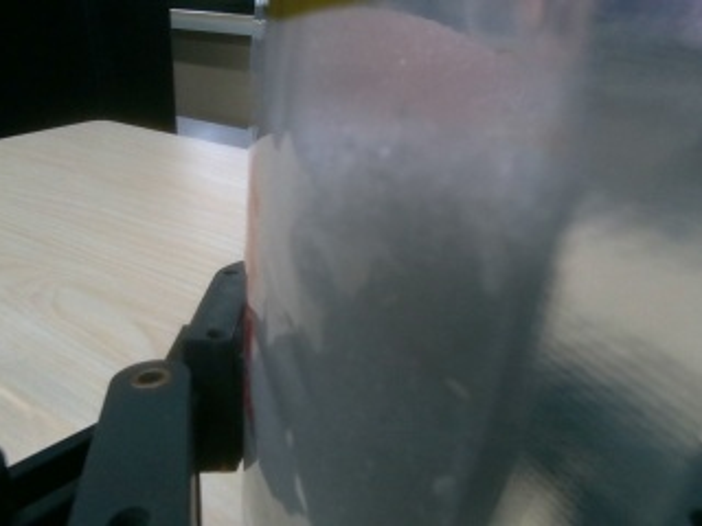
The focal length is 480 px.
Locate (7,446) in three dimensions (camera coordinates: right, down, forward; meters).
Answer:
(-0.147, 0.079, 0.190)

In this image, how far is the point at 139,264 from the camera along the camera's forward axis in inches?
13.23

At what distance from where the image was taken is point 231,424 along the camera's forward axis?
73mm

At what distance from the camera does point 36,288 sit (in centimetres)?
29.4

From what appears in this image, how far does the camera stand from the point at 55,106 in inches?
39.30

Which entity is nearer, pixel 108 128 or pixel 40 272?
pixel 40 272

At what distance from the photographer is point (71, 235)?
0.362 metres

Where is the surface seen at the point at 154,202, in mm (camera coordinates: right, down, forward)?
(-187, -57, 438)

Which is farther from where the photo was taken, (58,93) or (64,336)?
(58,93)

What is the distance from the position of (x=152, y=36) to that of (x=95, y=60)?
0.673 feet

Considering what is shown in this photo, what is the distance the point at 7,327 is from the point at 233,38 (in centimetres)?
170.2

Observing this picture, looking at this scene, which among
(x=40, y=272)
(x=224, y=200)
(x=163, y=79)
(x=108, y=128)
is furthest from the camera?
(x=163, y=79)

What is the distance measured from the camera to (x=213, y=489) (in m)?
0.188

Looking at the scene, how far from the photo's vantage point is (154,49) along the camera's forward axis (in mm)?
1223

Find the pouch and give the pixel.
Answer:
(457, 283)

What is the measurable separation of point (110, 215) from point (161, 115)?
1.033 m

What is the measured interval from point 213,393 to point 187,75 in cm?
202.5

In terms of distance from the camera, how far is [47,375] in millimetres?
228
